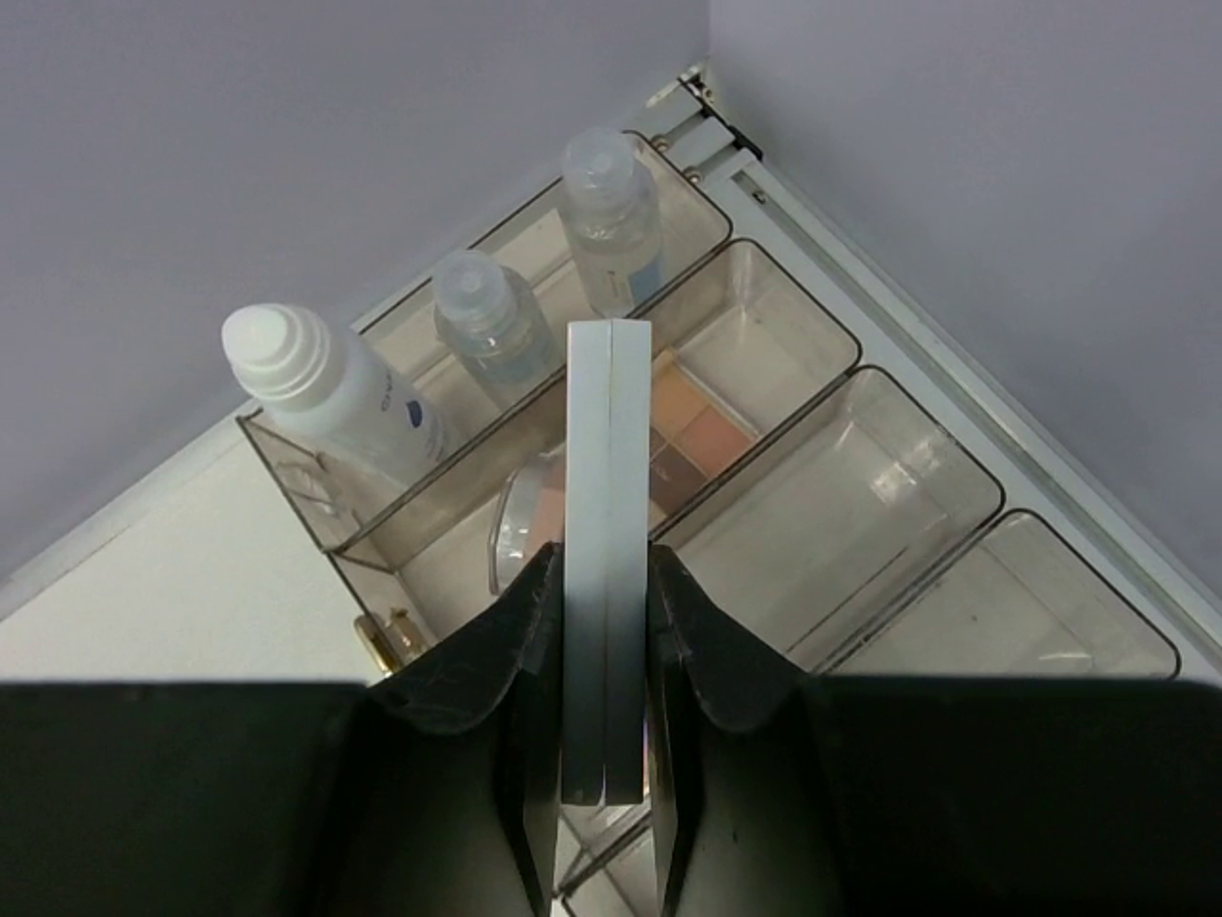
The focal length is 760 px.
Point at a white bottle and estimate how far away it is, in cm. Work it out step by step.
Location: (319, 383)
Edge pixels: (307, 440), (358, 338)
Apparent size = √((358 − 307)² + (440 − 338)²) = 114 px
Real size ≈ 4.0 cm
Depth = focal length × real size ÷ apparent size = 760 × 4.0 ÷ 114 = 26.7 cm
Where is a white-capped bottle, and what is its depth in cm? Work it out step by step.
Location: (489, 319)
Edge pixels: (453, 353), (530, 290)
Apparent size = √((530 − 453)² + (353 − 290)²) = 99 px
Real size ≈ 3.9 cm
Depth = focal length × real size ÷ apparent size = 760 × 3.9 ÷ 99 = 29.9 cm
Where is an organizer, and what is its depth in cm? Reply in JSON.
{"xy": [337, 497], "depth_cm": 34.2}
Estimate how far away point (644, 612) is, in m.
0.112
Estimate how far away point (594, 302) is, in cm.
36.0
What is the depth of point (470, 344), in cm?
29.1
